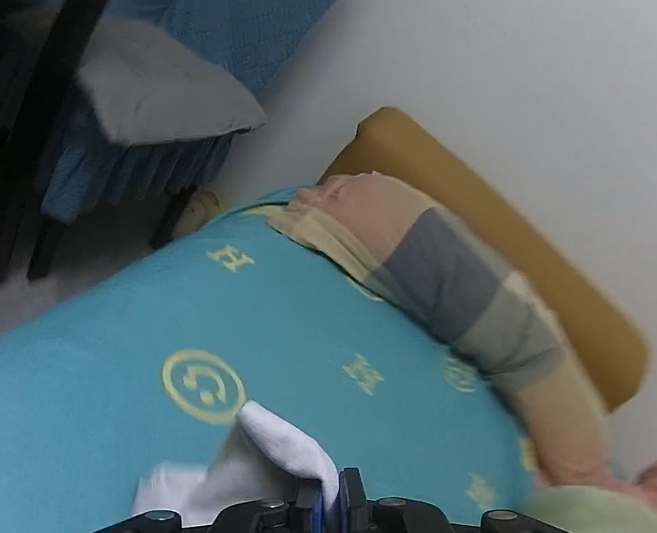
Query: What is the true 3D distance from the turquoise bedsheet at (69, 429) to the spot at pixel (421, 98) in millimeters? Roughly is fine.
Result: 1018 millimetres
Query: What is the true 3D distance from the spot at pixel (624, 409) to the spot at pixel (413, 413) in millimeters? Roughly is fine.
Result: 855 millimetres
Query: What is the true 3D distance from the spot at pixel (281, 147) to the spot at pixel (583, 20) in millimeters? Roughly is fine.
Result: 795 millimetres
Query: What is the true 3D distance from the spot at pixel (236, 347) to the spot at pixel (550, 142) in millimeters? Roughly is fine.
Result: 879 millimetres
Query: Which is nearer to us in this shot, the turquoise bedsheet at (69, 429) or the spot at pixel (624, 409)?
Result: The turquoise bedsheet at (69, 429)
